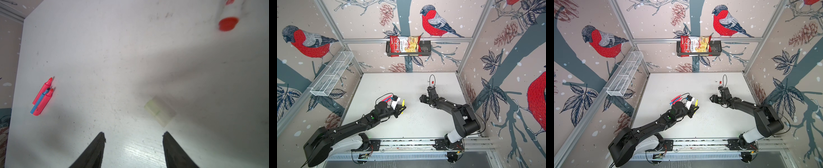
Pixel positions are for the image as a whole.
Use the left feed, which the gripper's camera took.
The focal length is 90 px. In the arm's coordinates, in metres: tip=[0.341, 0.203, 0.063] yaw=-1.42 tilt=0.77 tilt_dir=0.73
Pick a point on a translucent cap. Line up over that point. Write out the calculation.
Translucent cap: pixel (159, 111)
Spot straight below the gripper: (149, 123)
Offset right in the picture ≈ 0.016 m
Offset up in the picture ≈ 0.018 m
Picture right, in the arm's axes = (cos(yaw), sin(yaw)) = (cos(-1.42), sin(-1.42)) = (0.150, -0.989)
Picture up, in the arm's axes = (-sin(yaw), cos(yaw)) = (0.989, 0.150)
Move = offset right * picture right + offset up * picture up = 0.016 * (0.150, -0.989) + 0.018 * (0.989, 0.150) = (0.020, -0.013) m
Target = tip + move = (0.341, 0.203) + (0.020, -0.013) = (0.361, 0.190) m
Length of the move = sqrt(0.020^2 + (-0.013)^2) = 0.024 m
Already lined up (within 0.02 m)? 0.024 >= 0.02, so no
